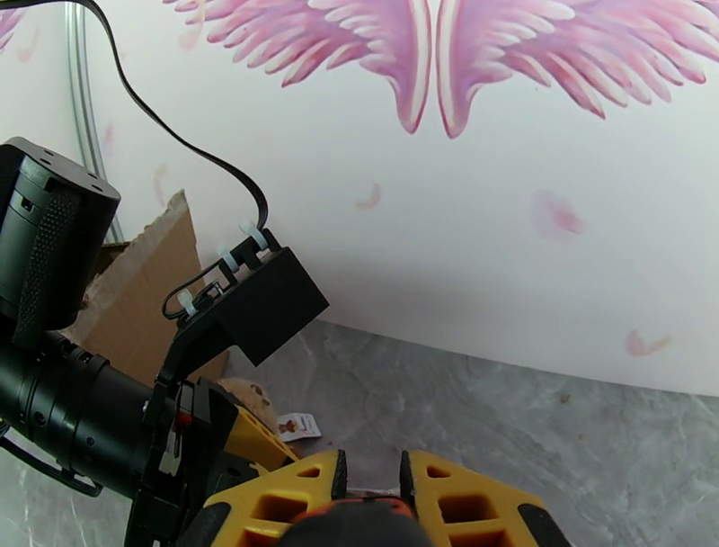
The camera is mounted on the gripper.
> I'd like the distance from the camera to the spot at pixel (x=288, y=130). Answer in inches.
Close to 15.3 inches.
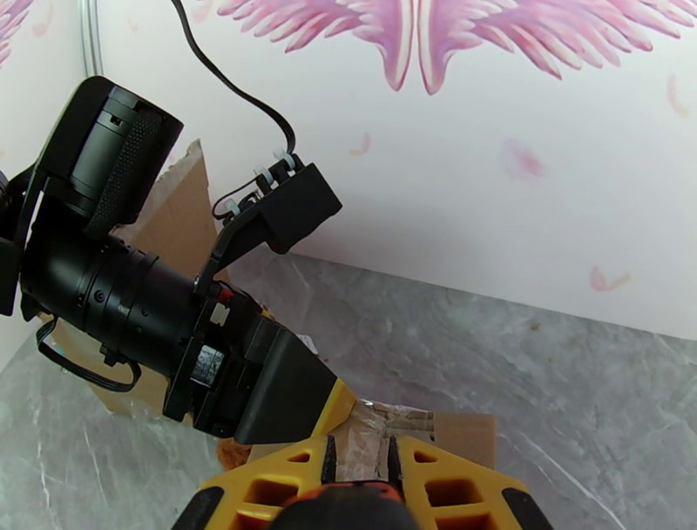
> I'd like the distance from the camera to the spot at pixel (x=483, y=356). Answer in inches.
Close to 16.3 inches.
